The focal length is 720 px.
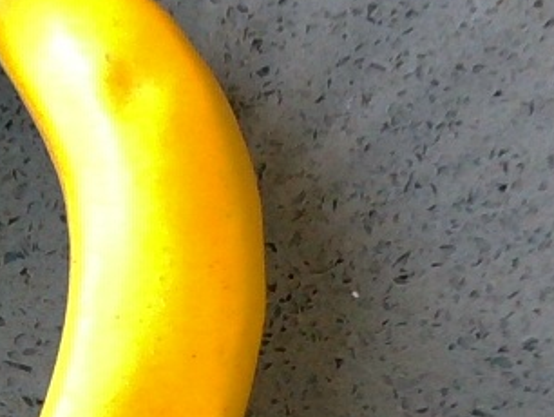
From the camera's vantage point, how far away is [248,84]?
17.1cm

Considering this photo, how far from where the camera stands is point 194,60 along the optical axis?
14.0 cm

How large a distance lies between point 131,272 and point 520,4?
0.119 m

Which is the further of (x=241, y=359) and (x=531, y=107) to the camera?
(x=531, y=107)

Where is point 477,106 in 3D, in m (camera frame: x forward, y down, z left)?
(0.177, -0.024, -0.047)

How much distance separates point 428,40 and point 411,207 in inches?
1.62

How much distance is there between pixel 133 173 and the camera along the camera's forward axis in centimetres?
12.9

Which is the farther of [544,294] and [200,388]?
[544,294]

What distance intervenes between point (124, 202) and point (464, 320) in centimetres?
8.5

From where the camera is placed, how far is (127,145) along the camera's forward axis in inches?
5.12

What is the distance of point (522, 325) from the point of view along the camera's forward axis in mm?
170

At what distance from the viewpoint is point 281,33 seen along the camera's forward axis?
0.570ft

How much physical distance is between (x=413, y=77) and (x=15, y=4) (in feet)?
0.304

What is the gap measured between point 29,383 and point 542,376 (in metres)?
0.116

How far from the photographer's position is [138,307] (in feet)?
0.407

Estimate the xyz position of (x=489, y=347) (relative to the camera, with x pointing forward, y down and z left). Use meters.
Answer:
(0.169, 0.032, -0.048)

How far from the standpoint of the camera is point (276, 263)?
166mm

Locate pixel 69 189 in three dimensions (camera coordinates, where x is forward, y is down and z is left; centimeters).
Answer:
(13.4, -0.4, 3.9)

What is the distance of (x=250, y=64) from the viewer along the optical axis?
0.172m

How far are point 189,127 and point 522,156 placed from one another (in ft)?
0.283

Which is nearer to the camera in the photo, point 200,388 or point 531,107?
point 200,388
